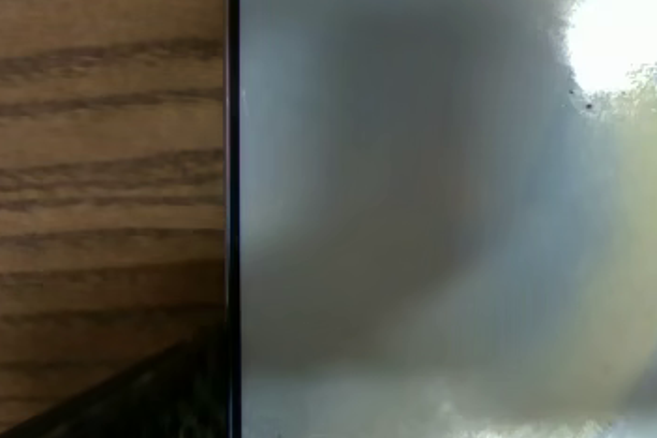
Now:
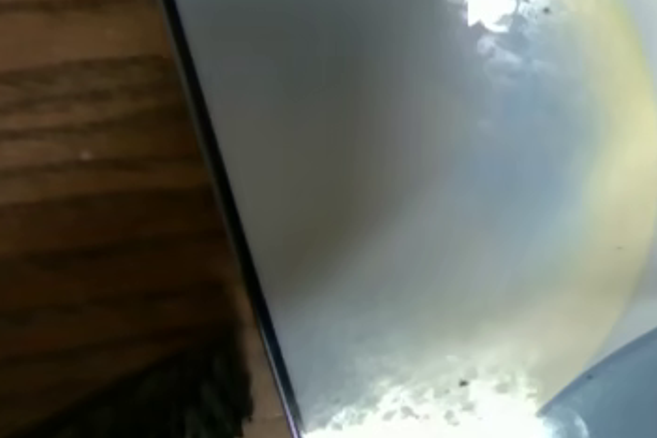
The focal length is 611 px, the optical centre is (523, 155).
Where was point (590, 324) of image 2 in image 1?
out of view
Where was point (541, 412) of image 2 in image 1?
out of view
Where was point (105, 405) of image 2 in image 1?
on the gripper
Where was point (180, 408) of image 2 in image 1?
on the gripper
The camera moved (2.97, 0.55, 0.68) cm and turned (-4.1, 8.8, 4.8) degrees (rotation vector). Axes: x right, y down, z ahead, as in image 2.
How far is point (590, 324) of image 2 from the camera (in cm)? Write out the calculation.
In image 1: out of view, so can't triangulate
Depth by eye ≈ 11.2 cm
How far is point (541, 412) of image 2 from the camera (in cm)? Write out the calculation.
In image 1: out of view, so can't triangulate
Depth by eye ≈ 11.3 cm
